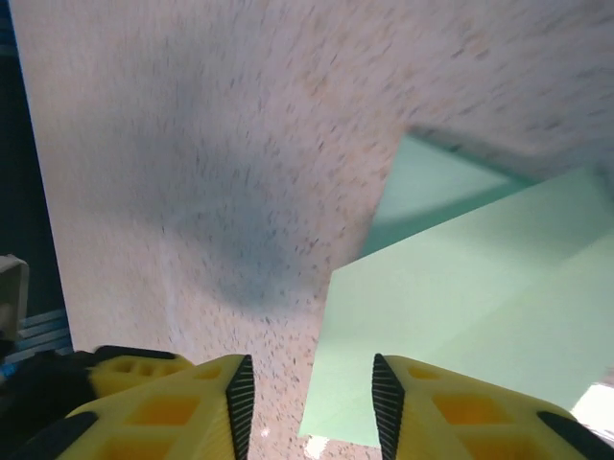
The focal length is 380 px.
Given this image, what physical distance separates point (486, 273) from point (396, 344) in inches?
2.16

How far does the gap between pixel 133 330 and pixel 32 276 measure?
32.4 cm

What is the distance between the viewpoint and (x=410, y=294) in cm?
16.0

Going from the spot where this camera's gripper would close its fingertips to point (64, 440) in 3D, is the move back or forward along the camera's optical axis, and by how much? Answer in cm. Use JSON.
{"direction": "back", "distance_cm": 3.7}

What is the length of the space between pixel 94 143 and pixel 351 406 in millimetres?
363

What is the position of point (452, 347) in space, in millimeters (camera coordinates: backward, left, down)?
(-150, -58, 46)

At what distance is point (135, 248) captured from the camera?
0.36 m

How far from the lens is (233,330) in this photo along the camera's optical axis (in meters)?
0.26

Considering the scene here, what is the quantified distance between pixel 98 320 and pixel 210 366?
0.50m

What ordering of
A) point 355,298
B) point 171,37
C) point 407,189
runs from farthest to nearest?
point 171,37, point 355,298, point 407,189

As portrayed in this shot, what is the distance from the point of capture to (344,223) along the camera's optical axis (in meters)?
0.18

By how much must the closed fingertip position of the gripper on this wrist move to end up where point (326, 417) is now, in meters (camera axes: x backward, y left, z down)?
(-0.119, -0.009, 0.070)

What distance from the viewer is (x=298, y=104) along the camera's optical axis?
184 mm

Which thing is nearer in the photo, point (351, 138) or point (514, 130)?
point (514, 130)

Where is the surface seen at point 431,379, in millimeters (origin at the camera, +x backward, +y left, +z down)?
(-74, -24, 29)

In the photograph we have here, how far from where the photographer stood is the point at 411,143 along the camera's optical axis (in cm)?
14.7

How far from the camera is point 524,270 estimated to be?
0.13 meters

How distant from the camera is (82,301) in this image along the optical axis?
53.9cm

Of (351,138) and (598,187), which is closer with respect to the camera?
(598,187)

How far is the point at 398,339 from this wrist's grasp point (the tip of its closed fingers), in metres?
0.09

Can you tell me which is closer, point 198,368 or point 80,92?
point 198,368

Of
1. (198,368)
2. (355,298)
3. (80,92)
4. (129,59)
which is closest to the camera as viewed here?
(198,368)

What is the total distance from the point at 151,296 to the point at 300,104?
0.846ft

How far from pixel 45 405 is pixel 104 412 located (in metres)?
0.14

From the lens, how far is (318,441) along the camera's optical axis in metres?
0.22

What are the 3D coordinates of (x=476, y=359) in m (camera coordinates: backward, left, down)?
(-0.144, -0.065, 0.049)

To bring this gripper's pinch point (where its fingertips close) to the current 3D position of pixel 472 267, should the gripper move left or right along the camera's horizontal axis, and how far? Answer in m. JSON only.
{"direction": "right", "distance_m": 0.060}
